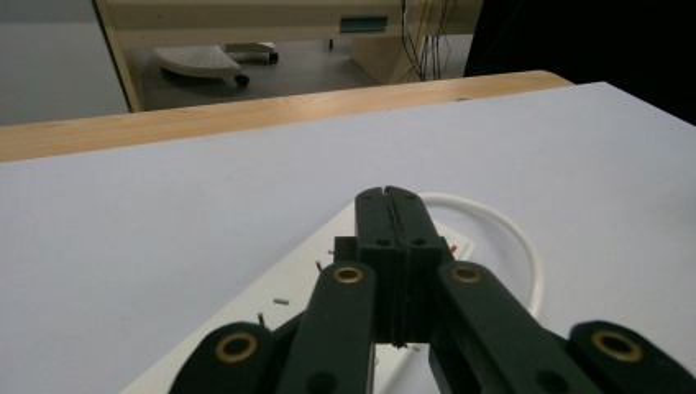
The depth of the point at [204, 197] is 0.268 metres.
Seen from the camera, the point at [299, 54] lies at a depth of 1.965 metres.
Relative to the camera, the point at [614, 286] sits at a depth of 0.250 metres.
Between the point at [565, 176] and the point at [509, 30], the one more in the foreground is the point at [565, 176].
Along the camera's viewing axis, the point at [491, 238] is 0.270 metres out.
